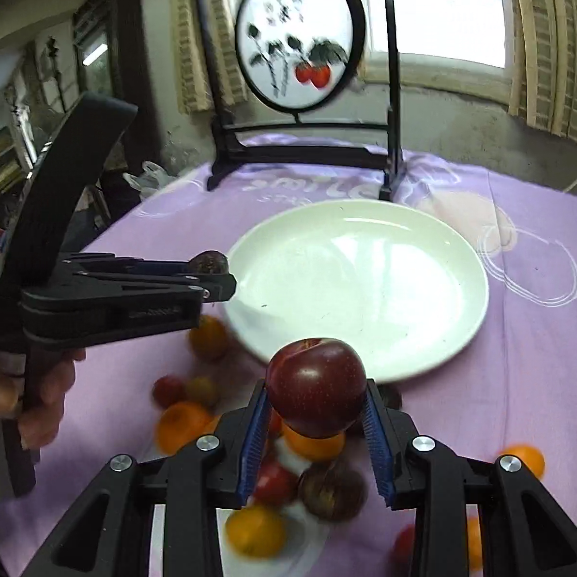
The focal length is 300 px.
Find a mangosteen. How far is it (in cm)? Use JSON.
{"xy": [211, 262], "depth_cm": 20.2}
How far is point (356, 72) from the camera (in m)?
0.310
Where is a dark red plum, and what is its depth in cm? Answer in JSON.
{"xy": [316, 386], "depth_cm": 9.7}
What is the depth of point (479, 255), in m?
0.307
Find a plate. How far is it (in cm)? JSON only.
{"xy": [392, 277], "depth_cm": 29.6}
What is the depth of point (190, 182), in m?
0.545
